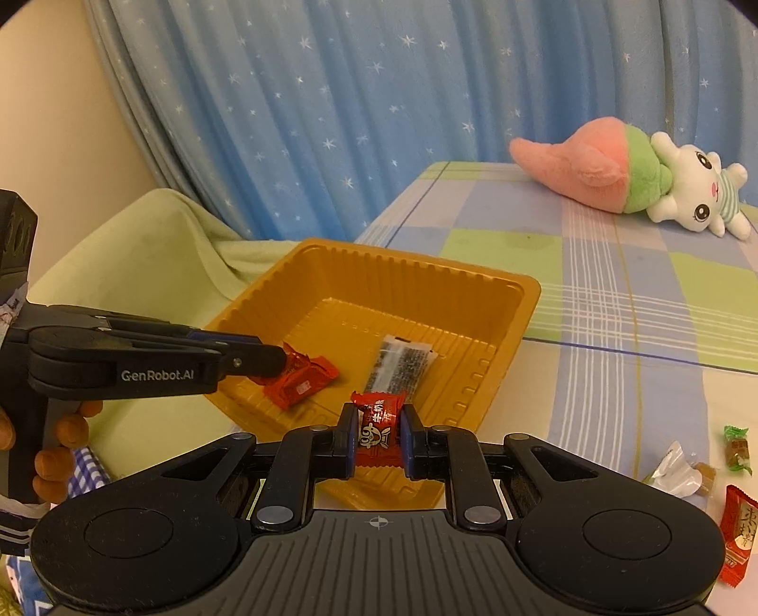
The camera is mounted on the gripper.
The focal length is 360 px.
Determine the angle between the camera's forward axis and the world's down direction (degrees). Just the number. 50
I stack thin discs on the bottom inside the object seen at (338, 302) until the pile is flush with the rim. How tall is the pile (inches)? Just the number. 2.5
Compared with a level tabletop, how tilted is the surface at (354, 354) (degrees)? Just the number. 0
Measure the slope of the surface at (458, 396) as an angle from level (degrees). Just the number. 3
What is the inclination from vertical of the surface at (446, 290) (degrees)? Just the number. 17
